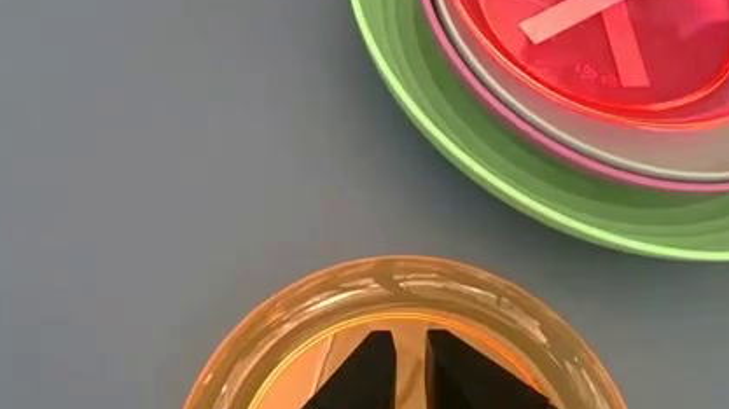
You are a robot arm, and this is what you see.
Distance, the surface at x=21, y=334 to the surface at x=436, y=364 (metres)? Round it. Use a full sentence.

The vector from the surface at x=21, y=334 to the surface at x=436, y=364 has a length of 0.17 metres.

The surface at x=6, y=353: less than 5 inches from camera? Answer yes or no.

no

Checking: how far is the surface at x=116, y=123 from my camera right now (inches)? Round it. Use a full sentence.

Looking through the camera, the surface at x=116, y=123 is about 9 inches away.

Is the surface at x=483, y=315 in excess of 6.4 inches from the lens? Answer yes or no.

yes

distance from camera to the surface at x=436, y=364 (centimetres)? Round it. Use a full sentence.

The camera sees the surface at x=436, y=364 at a depth of 9 centimetres.

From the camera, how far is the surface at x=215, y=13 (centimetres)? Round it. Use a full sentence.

The distance between the lens and the surface at x=215, y=13 is 26 centimetres.

